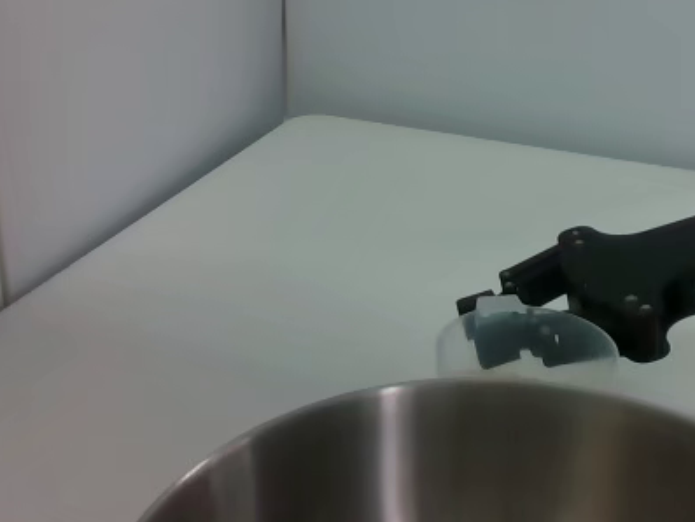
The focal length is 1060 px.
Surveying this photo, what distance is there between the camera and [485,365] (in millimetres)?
443

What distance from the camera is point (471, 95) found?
0.862 metres

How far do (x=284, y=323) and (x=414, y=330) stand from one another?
71 millimetres

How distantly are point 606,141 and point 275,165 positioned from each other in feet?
0.856

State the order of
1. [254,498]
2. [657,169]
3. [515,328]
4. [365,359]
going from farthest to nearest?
[657,169] > [365,359] > [515,328] > [254,498]

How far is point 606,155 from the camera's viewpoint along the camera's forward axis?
0.836 metres

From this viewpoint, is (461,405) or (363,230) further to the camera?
(363,230)

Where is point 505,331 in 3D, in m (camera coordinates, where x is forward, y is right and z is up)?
(0.447, 0.067, -0.030)

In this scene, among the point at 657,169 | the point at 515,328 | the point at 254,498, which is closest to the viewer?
the point at 254,498

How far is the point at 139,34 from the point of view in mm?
688

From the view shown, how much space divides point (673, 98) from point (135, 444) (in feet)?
1.651

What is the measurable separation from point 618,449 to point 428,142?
511mm

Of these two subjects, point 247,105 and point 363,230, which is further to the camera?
point 247,105

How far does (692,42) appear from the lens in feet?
2.537

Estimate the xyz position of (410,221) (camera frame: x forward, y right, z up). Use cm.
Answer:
(70.9, 4.2, 2.6)

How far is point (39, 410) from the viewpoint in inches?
20.17

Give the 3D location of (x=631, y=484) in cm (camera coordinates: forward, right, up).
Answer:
(35.8, 9.6, -7.6)

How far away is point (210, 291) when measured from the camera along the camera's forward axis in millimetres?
618

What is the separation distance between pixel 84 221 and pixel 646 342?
36.9 cm

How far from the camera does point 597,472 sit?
14.30 inches

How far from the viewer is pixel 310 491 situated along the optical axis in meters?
0.352

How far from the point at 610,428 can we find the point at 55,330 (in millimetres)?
328

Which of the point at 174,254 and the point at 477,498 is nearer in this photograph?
the point at 477,498
